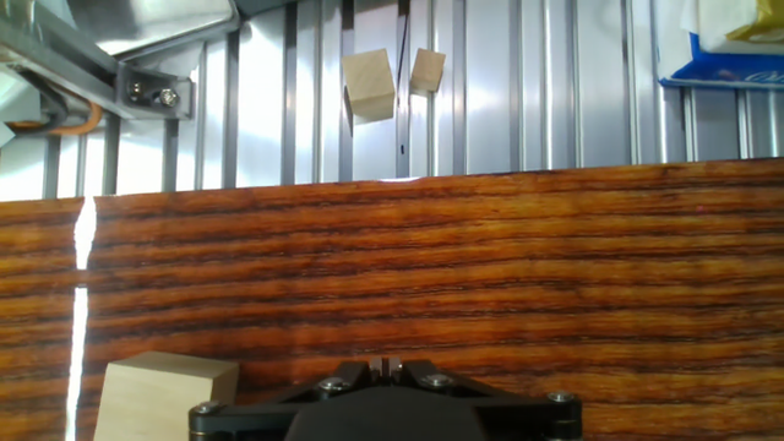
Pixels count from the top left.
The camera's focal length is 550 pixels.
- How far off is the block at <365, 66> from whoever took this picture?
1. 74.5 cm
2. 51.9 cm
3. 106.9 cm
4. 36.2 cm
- 4
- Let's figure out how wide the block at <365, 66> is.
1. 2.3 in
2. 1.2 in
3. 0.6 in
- 2
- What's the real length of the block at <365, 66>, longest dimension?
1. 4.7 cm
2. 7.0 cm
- 1
